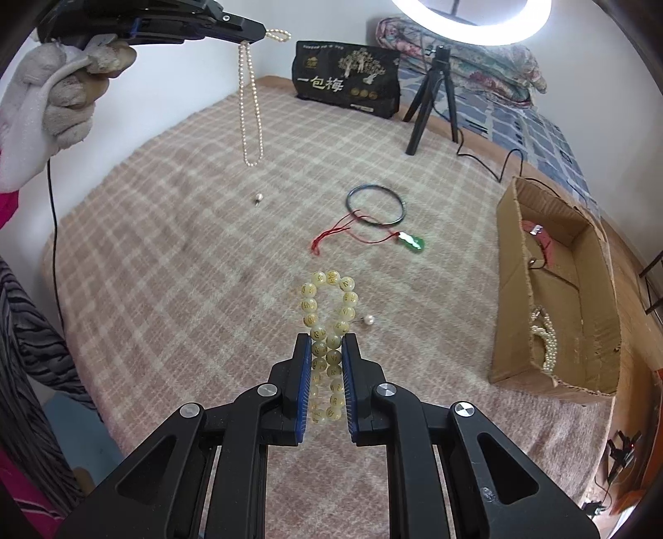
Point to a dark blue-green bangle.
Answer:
(374, 200)

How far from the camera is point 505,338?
180 millimetres

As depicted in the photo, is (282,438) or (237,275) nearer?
(282,438)

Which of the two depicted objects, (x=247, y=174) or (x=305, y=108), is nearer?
(x=247, y=174)

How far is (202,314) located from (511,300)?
0.29 metres

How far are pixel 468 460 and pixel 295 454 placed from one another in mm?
158

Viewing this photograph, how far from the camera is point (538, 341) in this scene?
0.19m

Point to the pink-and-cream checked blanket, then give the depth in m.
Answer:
(174, 265), 0.244 m

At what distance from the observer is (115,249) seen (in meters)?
0.26

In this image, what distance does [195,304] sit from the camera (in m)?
0.22

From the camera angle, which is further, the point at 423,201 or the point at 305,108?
the point at 305,108

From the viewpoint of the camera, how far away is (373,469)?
15.0 centimetres

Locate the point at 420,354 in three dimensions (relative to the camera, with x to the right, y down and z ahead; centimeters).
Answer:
(8.0, 6.7, 19.9)

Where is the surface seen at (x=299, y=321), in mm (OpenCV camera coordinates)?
(-23, 39, 214)

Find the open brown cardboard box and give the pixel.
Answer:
(555, 290)

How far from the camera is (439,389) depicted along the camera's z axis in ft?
0.60

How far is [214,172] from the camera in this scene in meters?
0.32

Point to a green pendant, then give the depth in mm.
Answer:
(410, 243), 258 mm

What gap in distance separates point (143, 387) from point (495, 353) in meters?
0.33

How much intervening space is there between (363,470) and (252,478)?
0.512 feet

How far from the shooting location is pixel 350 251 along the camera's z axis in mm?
252
